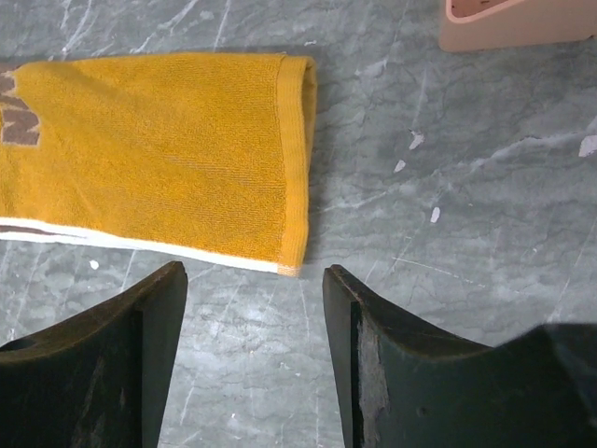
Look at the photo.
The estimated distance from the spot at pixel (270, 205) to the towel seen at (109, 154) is 11.5 centimetres.
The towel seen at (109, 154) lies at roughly 25.5 centimetres from the camera.
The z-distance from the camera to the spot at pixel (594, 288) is 20.5 centimetres.
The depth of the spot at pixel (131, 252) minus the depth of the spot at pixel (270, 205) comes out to 3.6 centimetres.
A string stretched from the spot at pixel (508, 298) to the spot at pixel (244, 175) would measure 15.5 centimetres.
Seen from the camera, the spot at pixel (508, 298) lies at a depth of 21.4 centimetres.
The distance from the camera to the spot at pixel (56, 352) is 6.4 centimetres.
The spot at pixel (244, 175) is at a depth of 23.3 centimetres.
